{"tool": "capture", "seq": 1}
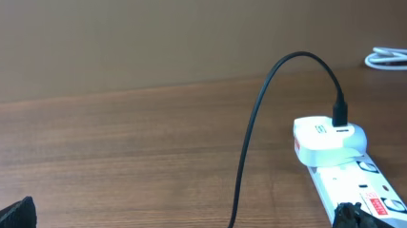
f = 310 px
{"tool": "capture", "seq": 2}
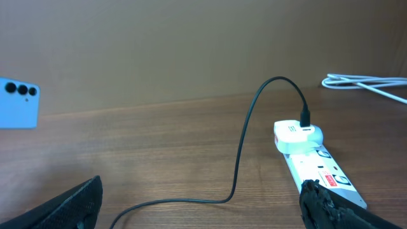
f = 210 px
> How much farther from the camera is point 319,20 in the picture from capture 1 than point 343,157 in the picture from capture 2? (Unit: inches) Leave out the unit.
9.4
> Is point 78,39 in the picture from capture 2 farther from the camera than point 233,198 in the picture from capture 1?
yes
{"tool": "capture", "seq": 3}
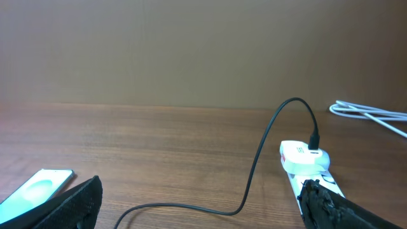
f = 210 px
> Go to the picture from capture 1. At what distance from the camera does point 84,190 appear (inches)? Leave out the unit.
14.9
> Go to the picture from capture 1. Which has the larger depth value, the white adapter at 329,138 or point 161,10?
point 161,10
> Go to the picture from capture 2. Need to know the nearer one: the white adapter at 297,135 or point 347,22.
white adapter at 297,135
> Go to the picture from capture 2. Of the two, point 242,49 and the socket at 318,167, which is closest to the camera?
socket at 318,167
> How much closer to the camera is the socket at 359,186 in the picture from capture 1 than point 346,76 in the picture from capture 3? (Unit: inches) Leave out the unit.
10.2
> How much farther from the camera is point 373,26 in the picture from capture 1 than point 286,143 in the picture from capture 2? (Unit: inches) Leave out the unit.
10.6
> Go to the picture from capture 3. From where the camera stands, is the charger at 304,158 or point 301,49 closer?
charger at 304,158
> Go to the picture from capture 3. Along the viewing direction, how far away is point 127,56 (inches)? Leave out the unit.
23.6
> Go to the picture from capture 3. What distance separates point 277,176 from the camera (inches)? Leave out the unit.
14.3
